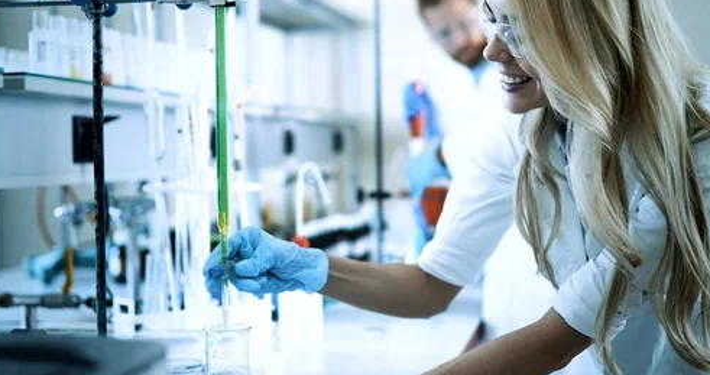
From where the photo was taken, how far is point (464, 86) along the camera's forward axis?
13.0 feet

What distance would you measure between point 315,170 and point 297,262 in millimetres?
669

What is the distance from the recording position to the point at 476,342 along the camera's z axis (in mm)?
1739

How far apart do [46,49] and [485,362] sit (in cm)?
111

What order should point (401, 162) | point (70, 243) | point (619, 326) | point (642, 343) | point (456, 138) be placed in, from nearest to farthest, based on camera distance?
point (619, 326) < point (642, 343) < point (456, 138) < point (70, 243) < point (401, 162)

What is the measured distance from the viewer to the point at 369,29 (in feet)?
13.4

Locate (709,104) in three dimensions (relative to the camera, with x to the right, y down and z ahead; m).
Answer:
(0.52, -0.12, 1.05)

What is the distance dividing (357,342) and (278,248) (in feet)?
1.62

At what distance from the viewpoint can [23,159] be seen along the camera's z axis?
1.42m

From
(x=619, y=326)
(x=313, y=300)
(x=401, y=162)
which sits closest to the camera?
(x=619, y=326)

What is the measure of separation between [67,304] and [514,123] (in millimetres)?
990

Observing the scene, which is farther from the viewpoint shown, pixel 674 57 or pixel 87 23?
pixel 87 23

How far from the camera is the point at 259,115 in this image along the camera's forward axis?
2460mm

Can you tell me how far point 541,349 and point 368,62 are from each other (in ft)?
10.7

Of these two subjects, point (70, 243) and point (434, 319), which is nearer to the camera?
point (434, 319)

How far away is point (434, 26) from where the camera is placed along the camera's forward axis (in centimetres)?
313

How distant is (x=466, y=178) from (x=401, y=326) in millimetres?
523

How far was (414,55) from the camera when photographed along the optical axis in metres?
4.05

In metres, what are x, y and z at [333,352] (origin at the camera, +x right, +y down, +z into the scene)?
(-0.04, 0.33, 1.49)

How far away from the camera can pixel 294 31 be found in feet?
12.7

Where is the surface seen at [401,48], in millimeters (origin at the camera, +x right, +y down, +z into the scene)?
(259, -775, 4059)

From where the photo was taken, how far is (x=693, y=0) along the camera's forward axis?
3.61 m

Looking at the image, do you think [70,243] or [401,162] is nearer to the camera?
[70,243]
